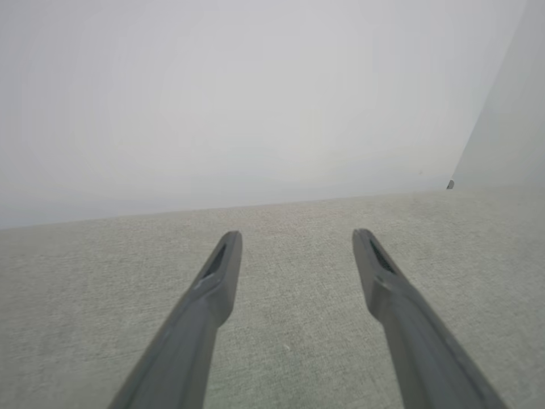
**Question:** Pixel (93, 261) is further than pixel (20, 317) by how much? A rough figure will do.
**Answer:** 0.04 metres.

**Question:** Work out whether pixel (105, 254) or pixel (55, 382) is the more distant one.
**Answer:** Pixel (105, 254).

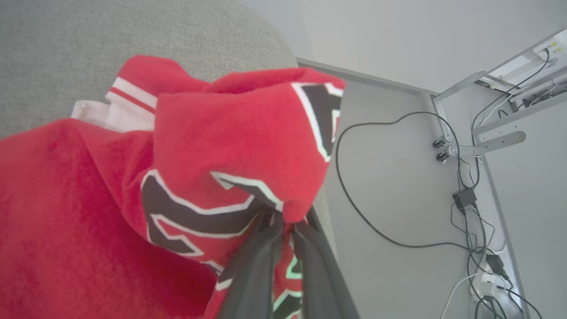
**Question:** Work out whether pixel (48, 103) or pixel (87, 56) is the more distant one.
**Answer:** Pixel (87, 56).

